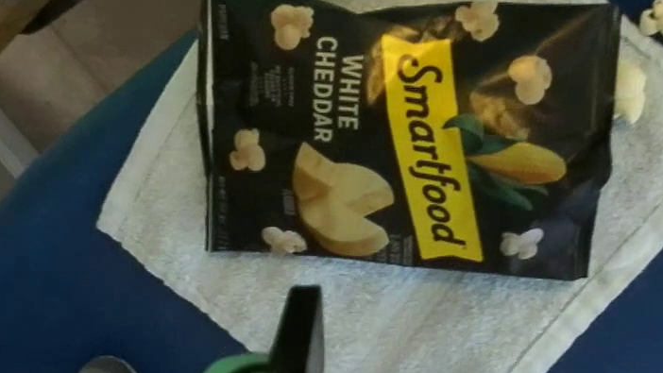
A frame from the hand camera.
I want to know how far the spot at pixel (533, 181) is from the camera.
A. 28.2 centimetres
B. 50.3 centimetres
A
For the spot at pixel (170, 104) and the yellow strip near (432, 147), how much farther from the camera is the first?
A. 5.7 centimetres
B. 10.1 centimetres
A
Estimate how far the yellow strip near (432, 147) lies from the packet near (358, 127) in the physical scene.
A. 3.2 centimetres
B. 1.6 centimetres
A
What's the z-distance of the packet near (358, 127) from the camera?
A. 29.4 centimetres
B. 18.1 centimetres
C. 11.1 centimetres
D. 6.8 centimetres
A
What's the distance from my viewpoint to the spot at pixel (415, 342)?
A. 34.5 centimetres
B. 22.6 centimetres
A
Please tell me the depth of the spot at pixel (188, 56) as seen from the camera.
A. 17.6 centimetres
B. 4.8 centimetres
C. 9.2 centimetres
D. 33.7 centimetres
D
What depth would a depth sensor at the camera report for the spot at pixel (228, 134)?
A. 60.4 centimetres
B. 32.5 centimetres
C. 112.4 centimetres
B
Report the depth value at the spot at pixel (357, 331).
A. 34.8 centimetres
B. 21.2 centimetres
A
